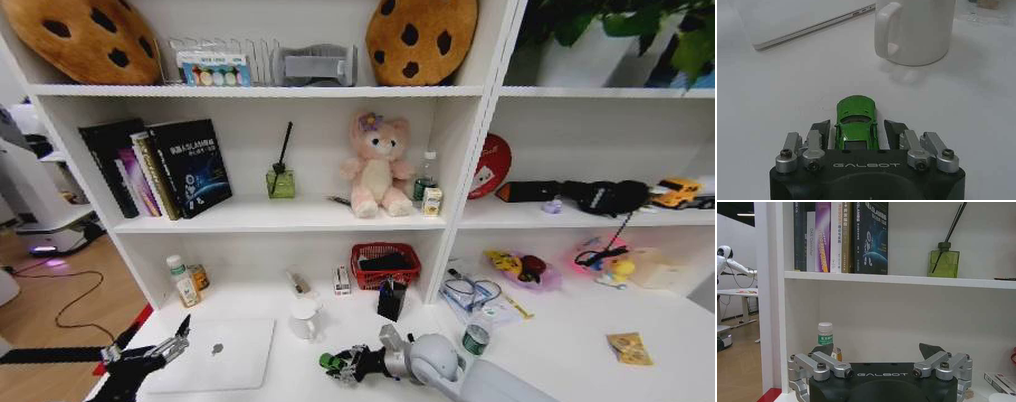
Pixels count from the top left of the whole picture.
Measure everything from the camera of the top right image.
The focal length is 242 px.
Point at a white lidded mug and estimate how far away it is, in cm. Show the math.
Position in the image: (917, 13)
Edge pixels: (875, 9), (953, 11)
Size in pixels = √((953 - 875)² + (11 - 9)²) = 78 px
Real size ≈ 8.2 cm
Depth = focal length × real size / size in pixels = 242 × 8.2 / 78 = 25.4 cm
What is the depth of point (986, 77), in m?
0.25
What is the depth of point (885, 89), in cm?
25.4
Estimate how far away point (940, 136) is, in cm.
20.6
